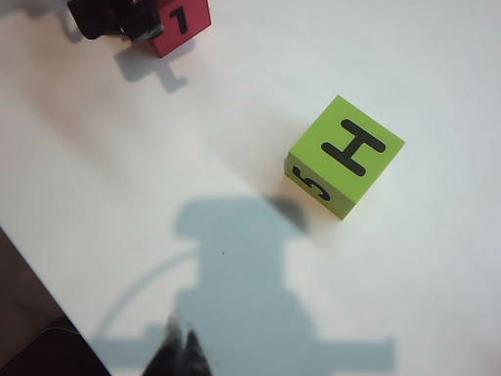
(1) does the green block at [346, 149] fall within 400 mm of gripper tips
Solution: yes
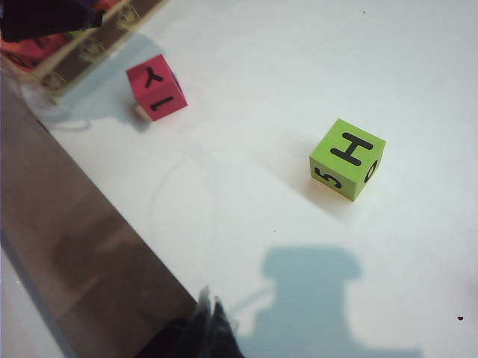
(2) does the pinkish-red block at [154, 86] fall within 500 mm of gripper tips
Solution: yes
